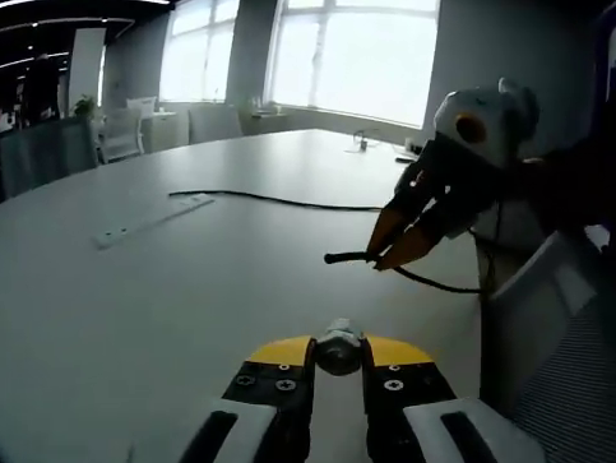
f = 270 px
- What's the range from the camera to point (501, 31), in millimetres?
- 1349 mm.
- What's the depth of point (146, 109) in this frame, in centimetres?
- Close to 256.1 cm.
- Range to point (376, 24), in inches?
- Point (376, 24) sits about 77.1 in away.
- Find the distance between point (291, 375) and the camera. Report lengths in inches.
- About 3.2 in.
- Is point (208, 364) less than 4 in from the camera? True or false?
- false
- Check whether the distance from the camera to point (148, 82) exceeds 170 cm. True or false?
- true
